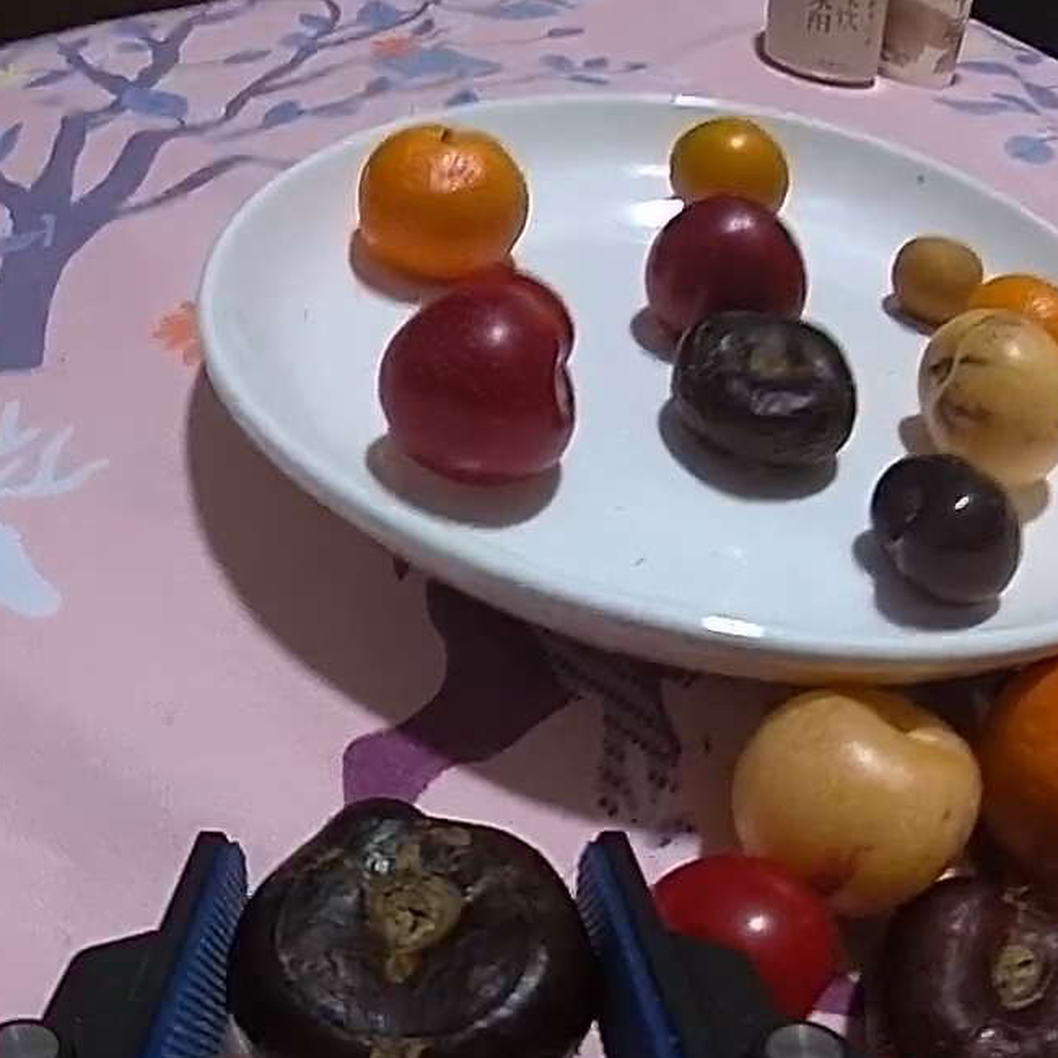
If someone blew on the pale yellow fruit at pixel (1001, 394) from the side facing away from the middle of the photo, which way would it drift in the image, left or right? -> left
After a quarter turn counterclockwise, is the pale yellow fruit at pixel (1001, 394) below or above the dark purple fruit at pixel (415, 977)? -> above
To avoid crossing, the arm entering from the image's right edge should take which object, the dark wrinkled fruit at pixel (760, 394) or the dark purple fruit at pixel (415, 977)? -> the dark wrinkled fruit
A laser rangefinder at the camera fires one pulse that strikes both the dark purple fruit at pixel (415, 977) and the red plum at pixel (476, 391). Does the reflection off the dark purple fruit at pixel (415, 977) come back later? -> no
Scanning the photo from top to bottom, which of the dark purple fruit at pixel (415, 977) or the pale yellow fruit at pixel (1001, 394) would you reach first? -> the pale yellow fruit
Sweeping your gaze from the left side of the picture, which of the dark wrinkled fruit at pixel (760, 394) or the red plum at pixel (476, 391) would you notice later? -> the dark wrinkled fruit
